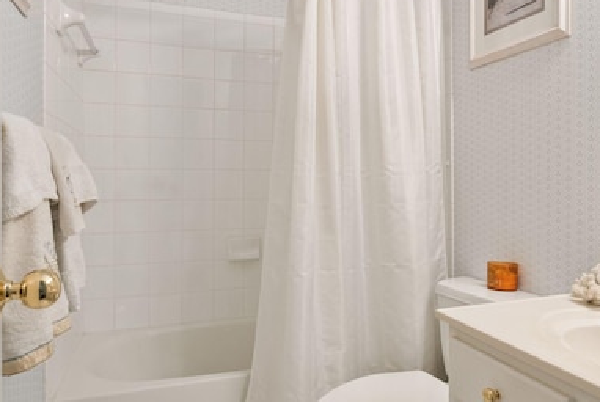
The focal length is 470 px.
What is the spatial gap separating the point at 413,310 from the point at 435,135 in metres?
0.68

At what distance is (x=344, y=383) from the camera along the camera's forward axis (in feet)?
5.21

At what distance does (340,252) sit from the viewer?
5.58 ft

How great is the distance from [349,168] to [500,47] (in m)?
0.68

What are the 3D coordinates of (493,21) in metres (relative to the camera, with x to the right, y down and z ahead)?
(0.70, -0.65, 1.61)

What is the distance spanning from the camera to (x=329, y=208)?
1.70m

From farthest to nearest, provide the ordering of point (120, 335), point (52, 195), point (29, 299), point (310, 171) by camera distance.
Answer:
point (120, 335) > point (310, 171) > point (52, 195) > point (29, 299)

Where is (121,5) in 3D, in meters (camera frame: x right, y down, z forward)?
(-0.84, -0.94, 2.28)

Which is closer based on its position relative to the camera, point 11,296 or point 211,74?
point 11,296

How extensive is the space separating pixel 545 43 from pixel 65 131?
5.63 ft

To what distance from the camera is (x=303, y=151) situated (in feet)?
5.40

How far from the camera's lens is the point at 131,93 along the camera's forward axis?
229 cm

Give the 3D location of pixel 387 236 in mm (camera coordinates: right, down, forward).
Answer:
(336, 133, 1758)

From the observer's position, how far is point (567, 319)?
0.99 m

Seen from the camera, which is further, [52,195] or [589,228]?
[589,228]

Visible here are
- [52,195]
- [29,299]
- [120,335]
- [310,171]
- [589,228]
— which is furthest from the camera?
[120,335]

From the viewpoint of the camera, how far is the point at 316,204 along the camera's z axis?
1.69 metres

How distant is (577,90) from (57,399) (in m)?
1.90

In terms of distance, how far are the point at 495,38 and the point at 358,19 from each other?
0.51 meters

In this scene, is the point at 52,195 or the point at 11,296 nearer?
the point at 11,296

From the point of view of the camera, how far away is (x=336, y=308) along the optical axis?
171cm

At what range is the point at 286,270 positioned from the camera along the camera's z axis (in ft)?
5.43

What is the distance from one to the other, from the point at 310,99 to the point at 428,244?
2.35ft
